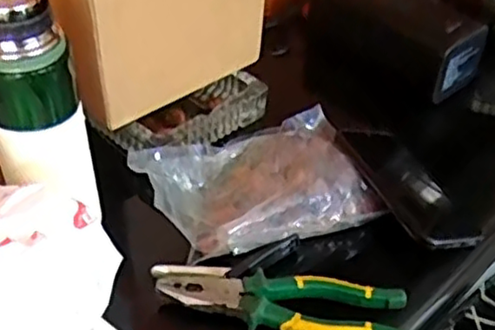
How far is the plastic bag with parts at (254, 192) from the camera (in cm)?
59.2
